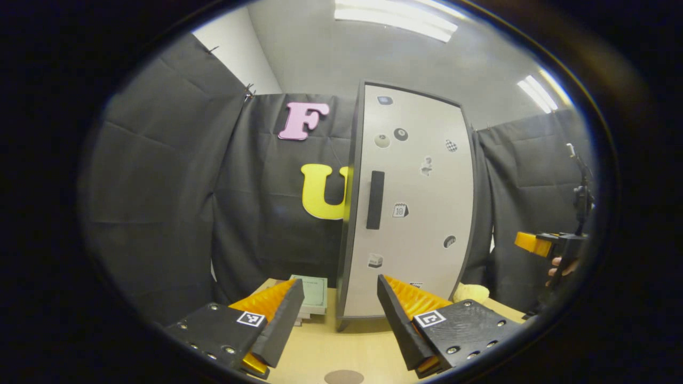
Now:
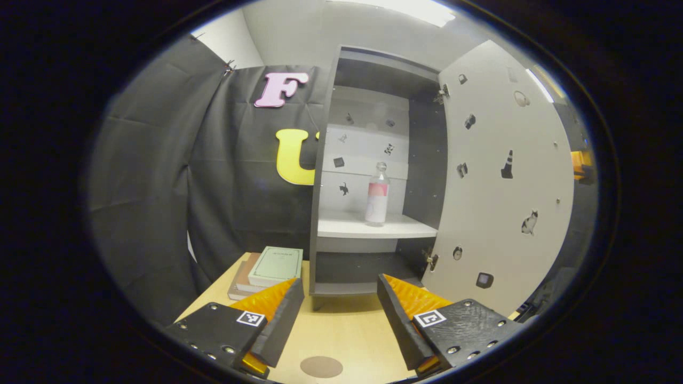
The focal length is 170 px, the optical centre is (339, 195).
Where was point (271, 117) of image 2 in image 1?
[295, 150]
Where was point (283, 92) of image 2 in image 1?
[305, 123]
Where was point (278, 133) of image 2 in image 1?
[303, 168]
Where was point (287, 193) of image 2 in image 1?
[313, 227]
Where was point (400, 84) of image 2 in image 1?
hidden
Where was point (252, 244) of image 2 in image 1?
[277, 271]
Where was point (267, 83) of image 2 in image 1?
[289, 113]
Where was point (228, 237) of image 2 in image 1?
[252, 264]
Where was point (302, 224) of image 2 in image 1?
[329, 256]
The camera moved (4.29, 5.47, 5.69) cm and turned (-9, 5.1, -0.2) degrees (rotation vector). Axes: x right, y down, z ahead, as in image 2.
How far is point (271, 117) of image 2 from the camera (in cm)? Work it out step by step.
Match in image 1: (295, 150)
Lens distortion: too large to triangulate
Depth by eye ~ 79.0 cm
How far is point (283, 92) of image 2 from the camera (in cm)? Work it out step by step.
Match in image 1: (305, 123)
Lens distortion: too large to triangulate
Depth by eye ~ 80.8 cm
